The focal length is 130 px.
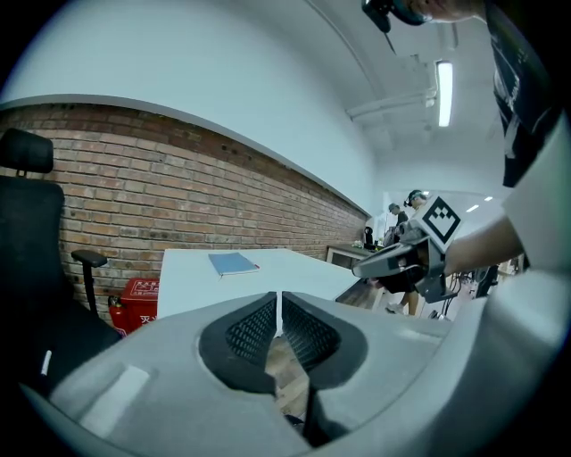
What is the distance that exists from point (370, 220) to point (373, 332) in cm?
352.6

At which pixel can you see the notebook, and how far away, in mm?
[235,264], 514 mm

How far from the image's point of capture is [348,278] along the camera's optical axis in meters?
0.567

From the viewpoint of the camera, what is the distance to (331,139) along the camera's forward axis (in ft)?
4.502

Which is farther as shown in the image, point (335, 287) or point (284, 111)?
point (284, 111)

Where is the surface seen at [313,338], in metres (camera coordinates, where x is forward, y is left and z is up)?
(0.070, -0.020, -0.072)

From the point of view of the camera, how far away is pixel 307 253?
1.464m

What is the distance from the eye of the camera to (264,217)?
104.4cm

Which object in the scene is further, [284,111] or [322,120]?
[322,120]

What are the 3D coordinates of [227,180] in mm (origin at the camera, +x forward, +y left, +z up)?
(822, 360, 293)

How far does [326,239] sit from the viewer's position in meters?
1.710

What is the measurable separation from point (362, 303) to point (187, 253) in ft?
7.184

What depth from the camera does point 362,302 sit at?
5.547 ft

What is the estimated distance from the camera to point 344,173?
1.638 metres

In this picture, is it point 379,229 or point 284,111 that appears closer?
point 284,111

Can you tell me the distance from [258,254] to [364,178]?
247.0cm

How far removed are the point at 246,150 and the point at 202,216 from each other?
1.815ft

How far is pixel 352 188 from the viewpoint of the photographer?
73.07 inches
